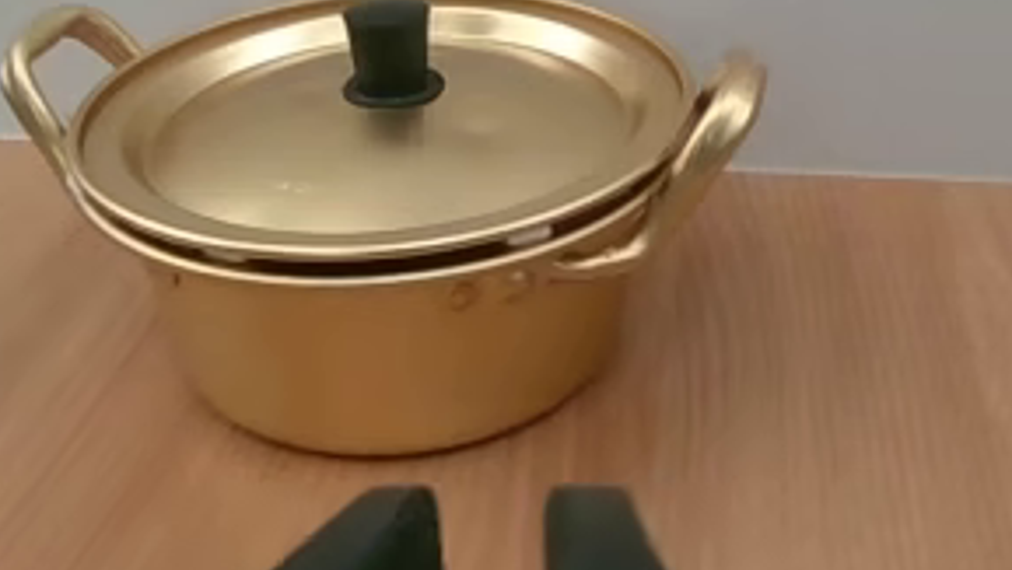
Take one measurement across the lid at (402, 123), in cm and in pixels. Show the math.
True span ≈ 16.1 cm
Endpoints: (75, 145), (687, 105)
Apparent span = √((687 - 75)² + (145 - 105)²) = 613 px
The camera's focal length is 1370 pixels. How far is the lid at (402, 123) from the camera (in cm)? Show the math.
Distance from the camera = focal length × true span / apparent span = 1370 × 16.1 / 613 = 36.0 cm
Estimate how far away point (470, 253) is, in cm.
32.1
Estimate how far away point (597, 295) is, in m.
0.363
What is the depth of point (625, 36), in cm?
40.9
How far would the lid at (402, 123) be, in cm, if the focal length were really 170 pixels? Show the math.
Distance from the camera = focal length × true span / apparent span = 170 × 16.1 / 613 = 4.5 cm
